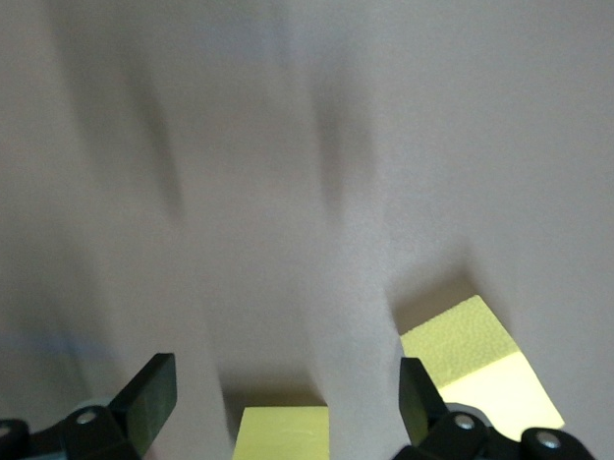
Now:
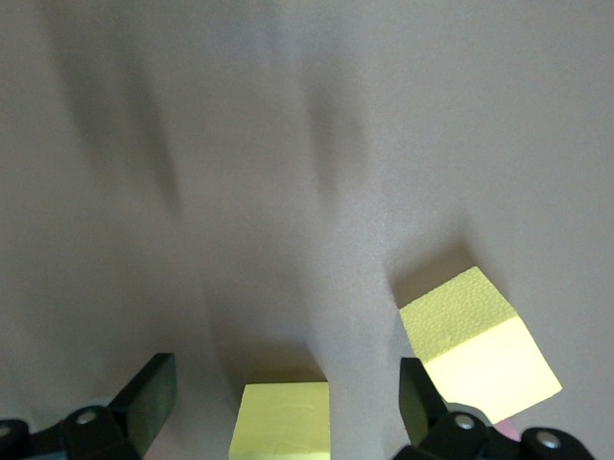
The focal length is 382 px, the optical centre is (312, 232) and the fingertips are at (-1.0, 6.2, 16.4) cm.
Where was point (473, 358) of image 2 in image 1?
[474, 392]
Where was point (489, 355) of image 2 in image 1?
[490, 389]
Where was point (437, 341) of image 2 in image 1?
[438, 373]
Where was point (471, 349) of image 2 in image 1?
[472, 383]
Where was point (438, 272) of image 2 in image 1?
[440, 300]
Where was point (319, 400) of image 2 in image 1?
[319, 425]
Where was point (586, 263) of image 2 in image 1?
[588, 294]
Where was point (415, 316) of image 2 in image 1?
[416, 344]
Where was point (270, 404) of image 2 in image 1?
[269, 429]
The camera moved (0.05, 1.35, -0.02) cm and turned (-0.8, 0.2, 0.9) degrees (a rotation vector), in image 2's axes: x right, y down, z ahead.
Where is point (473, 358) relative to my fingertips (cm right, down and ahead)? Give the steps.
Same point in image 1: (474, 392)
Lens distortion: small
Corrected for the turn = (474, 392) rotated by (0.8, -0.2, -0.9) degrees = (474, 383)
Parallax in y = 383 - 358 = 25 px
Pixels from centre = 383 - 232 = 151 px
Depth = (focal length * move down - pixels from centre * move ahead) / parallax = (382 * 1.35 - 151 * (-0.02)) / 25 = (515.7 - (-3.02)) / 25 = 518.72 / 25 = 20.7 cm
Right of the camera = (x - centre x) * depth / focal length = (473 - 312) * 20.7 / 382 = 8.7 cm
Down from the camera = (y - centre y) * depth / focal length = (358 - 232) * 20.7 / 382 = 6.8 cm
Offset = (right, down, depth) - fingertips = (8.7, 6.8, 20.7) - (-1.0, 6.2, 16.4) = (9.7, 0.6, 4.3) cm
Would the fingertips close on that exact spot? no
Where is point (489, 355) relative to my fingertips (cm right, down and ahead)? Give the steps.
Same point in image 1: (490, 389)
Lens distortion: small
Corrected for the turn = (490, 389) rotated by (0.8, -0.2, -0.9) degrees = (490, 380)
Parallax in y = 380 - 355 = 25 px
Pixels from centre = 380 - 232 = 148 px
Depth = (focal length * move down - pixels from centre * move ahead) / parallax = (382 * 1.35 - 148 * (-0.02)) / 25 = (515.7 - (-2.96)) / 25 = 518.66 / 25 = 20.7 cm
Right of the camera = (x - centre x) * depth / focal length = (489 - 312) * 20.7 / 382 = 9.6 cm
Down from the camera = (y - centre y) * depth / focal length = (355 - 232) * 20.7 / 382 = 6.7 cm
Offset = (right, down, depth) - fingertips = (9.6, 6.7, 20.7) - (-1.0, 6.2, 16.4) = (10.6, 0.5, 4.3) cm
Would the fingertips close on that exact spot? no
